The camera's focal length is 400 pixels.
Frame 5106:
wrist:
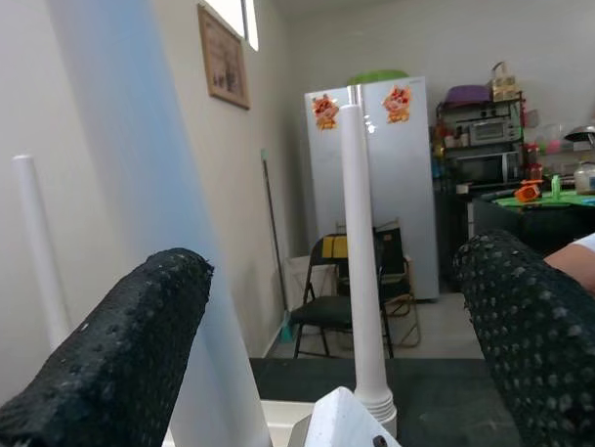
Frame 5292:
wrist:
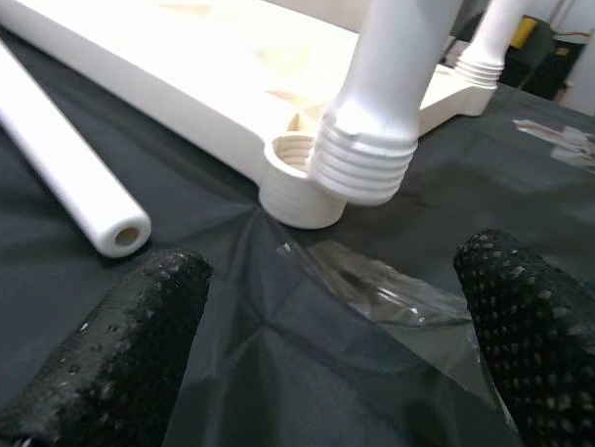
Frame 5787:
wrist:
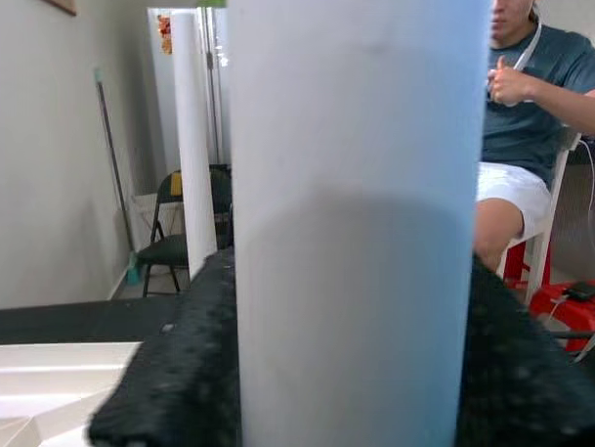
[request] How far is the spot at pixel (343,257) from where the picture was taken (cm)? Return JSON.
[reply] {"estimate_cm": 5.6}
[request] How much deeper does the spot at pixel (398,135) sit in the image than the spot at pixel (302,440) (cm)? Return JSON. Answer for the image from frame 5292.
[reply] {"estimate_cm": 4.1}
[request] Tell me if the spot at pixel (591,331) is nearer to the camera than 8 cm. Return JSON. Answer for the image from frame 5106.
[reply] {"estimate": true}
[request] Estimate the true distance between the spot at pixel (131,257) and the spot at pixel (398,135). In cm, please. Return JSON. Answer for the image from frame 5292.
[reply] {"estimate_cm": 13.5}
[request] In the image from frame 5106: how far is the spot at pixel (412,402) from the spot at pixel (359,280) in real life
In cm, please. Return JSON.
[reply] {"estimate_cm": 22.1}
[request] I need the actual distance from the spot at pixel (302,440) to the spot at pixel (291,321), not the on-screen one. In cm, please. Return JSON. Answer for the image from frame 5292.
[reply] {"estimate_cm": 5.1}
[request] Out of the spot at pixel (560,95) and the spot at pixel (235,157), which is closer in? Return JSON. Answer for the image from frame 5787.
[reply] {"estimate": "spot at pixel (235,157)"}
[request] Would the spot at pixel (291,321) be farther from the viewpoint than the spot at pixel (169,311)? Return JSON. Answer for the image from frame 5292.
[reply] {"estimate": true}
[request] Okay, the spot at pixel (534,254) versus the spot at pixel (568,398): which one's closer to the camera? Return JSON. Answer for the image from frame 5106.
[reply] {"estimate": "spot at pixel (568,398)"}
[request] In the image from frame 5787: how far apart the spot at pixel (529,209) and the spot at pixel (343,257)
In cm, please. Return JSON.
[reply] {"estimate_cm": 100.3}
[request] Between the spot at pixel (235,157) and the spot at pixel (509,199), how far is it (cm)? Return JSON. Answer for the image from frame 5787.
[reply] {"estimate_cm": 98.0}
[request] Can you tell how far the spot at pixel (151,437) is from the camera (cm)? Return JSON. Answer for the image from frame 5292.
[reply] {"estimate_cm": 6.5}
